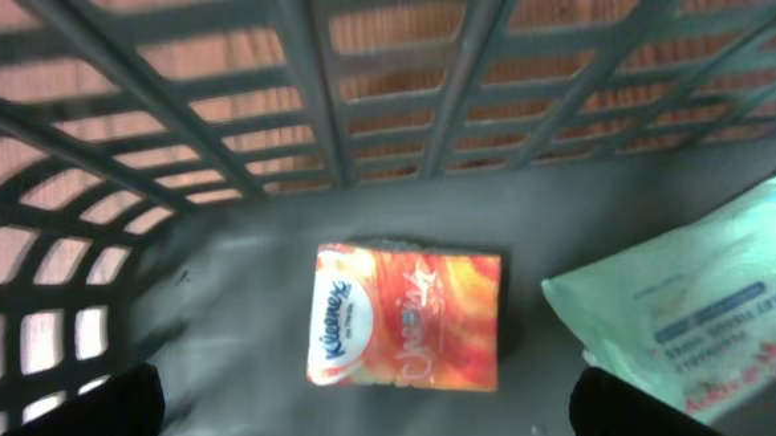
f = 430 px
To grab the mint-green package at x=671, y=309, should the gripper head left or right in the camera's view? Right
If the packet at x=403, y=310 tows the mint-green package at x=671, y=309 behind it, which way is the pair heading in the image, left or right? Left
